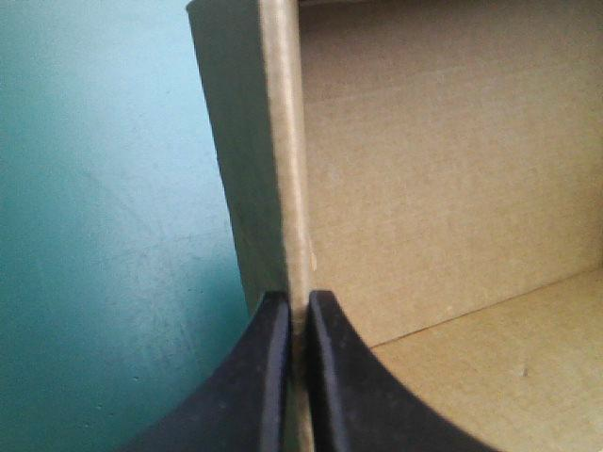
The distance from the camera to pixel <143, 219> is 38.8 centimeters.
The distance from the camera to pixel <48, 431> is 32.4 centimeters.
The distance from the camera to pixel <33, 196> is 37.4 centimeters.
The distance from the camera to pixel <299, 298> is 10.9 centimeters.
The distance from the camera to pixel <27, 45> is 41.6 centimeters.
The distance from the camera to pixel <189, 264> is 38.5 centimeters.
